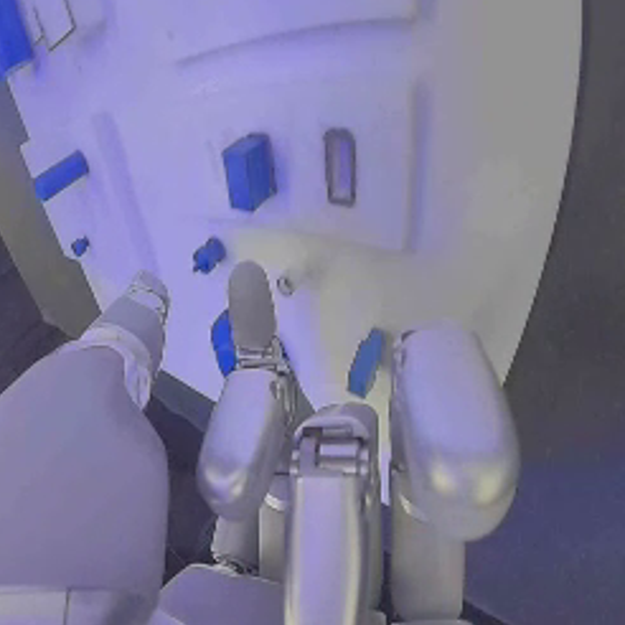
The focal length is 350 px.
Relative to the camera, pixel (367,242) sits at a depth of 0.14m.
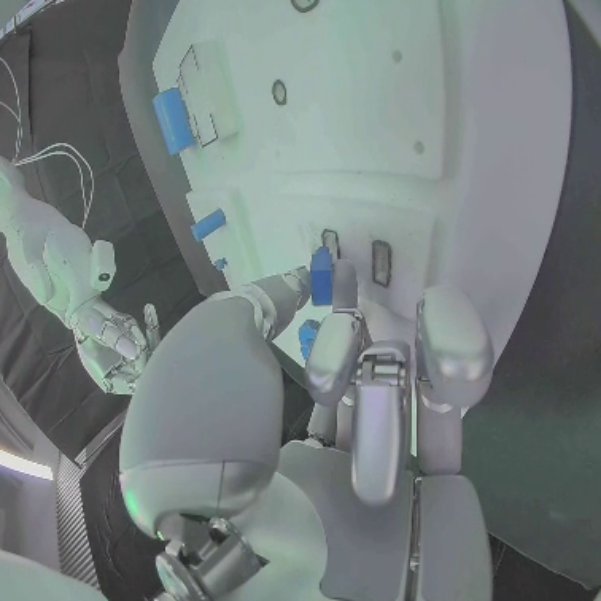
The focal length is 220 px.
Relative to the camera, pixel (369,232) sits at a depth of 0.11m.
